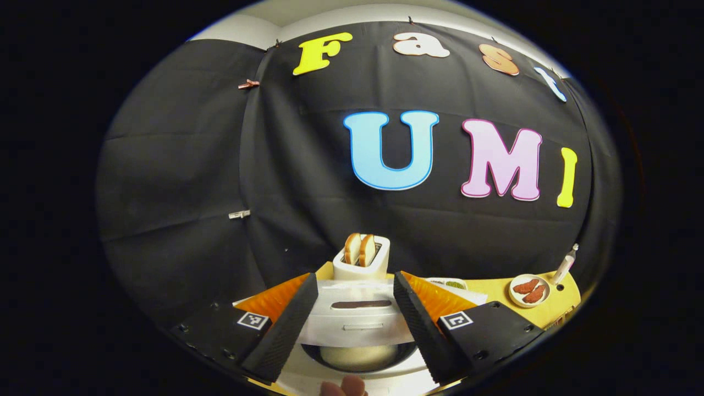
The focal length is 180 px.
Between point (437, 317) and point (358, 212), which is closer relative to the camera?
point (437, 317)

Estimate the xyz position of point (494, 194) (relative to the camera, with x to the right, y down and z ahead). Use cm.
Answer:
(48.7, -2.9, 46.0)

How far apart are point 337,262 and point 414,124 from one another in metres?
0.534

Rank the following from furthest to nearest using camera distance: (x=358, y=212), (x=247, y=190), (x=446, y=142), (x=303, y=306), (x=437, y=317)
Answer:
1. (x=247, y=190)
2. (x=358, y=212)
3. (x=446, y=142)
4. (x=303, y=306)
5. (x=437, y=317)

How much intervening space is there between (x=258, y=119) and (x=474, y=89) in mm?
917

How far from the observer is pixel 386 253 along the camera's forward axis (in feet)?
1.562

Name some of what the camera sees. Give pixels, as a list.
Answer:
- toaster [359,274]

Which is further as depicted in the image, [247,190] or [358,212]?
[247,190]

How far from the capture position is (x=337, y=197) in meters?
0.637

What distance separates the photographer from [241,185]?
70.1 centimetres

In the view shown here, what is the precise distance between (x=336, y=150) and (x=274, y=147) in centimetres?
28.4

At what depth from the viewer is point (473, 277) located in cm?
53.9

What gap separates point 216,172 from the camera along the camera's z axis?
0.582m

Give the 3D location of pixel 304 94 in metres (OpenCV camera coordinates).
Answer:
(-0.196, -0.497, 0.576)

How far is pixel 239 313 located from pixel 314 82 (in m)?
0.795

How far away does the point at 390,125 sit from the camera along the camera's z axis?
0.525 meters

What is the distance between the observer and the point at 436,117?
0.472 metres

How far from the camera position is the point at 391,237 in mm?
609
